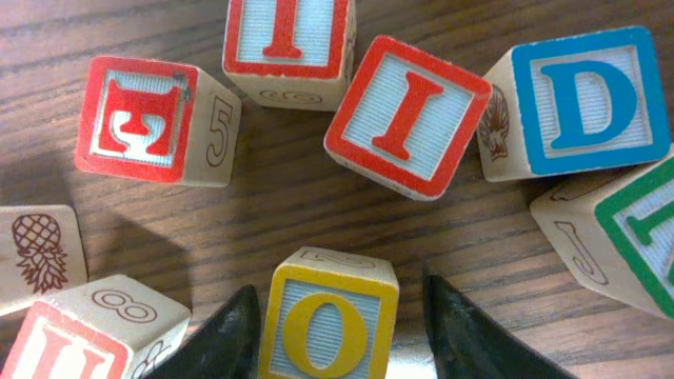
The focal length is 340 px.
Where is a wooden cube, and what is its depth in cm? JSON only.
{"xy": [333, 295], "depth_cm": 7.8}
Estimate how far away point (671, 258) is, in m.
0.07
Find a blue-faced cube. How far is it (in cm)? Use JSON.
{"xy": [574, 120], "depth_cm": 7.5}
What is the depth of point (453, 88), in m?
0.08
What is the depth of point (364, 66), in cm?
7.9
